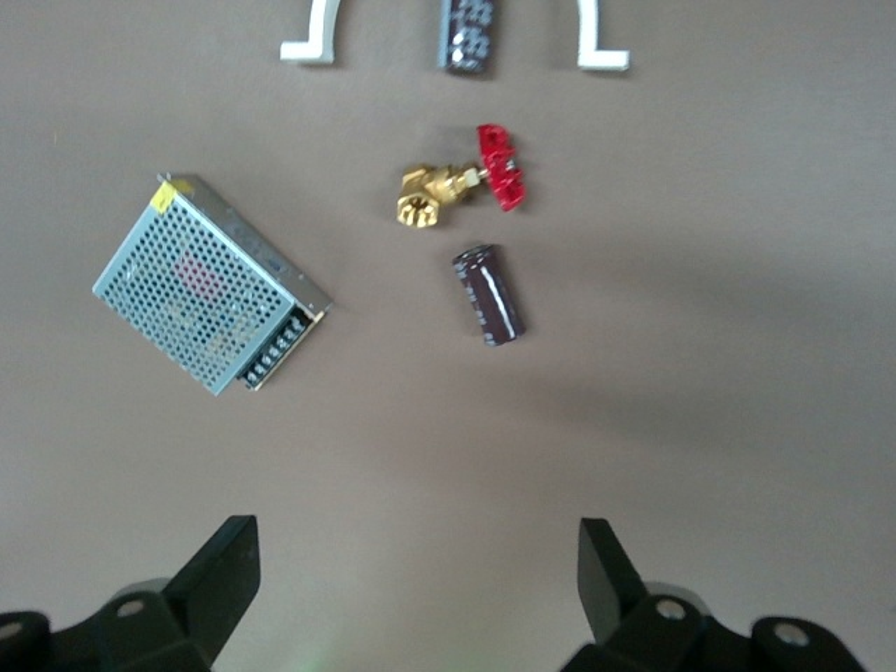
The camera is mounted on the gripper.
Query: If the photo is cropped starting at the upper edge, would the red valve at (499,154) be removed before the dark electrolytic capacitor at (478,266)?
Result: Yes
Query: Camera's-eye view: which sideways move, left or right, would carry the gripper clear of the white curved bracket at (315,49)?
Result: Right
Query: Sweeping a ruler's edge bottom-to-top across the picture, which object does it meet first, the dark electrolytic capacitor or the red valve?
Result: The dark electrolytic capacitor
